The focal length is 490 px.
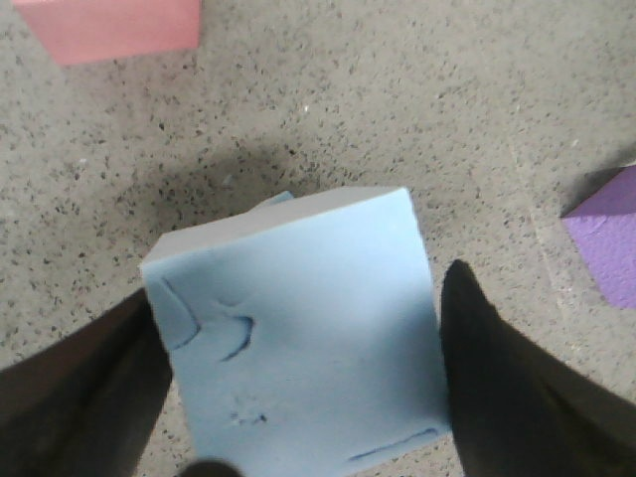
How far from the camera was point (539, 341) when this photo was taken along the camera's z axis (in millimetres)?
271

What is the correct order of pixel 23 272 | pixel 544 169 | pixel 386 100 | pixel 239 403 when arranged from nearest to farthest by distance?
pixel 239 403, pixel 23 272, pixel 386 100, pixel 544 169

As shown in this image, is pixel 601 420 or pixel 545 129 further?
pixel 545 129

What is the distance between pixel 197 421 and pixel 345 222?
52 mm

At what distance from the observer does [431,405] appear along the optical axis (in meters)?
0.111

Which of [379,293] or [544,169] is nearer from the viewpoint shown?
[379,293]

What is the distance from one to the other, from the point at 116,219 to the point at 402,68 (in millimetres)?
160

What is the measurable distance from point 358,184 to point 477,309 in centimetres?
15.4

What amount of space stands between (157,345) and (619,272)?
249 millimetres

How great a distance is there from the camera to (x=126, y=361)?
3.50 inches

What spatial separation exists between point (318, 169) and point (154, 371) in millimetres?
154

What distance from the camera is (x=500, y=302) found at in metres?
0.265

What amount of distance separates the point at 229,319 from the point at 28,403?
0.040 metres

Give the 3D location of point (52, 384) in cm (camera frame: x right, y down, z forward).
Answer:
(-3.8, 2.4, 7.0)

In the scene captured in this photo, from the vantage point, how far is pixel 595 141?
28.5 cm

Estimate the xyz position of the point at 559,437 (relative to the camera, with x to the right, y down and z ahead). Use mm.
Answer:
(34, 31, 69)

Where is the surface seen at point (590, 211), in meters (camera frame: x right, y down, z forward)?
(0.145, -0.003, 0.262)

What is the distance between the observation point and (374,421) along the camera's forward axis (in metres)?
0.108

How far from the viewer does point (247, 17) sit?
0.771 ft

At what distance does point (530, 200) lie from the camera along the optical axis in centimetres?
27.2

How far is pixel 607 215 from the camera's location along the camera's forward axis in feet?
0.813

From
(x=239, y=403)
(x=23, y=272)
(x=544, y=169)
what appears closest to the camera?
(x=239, y=403)
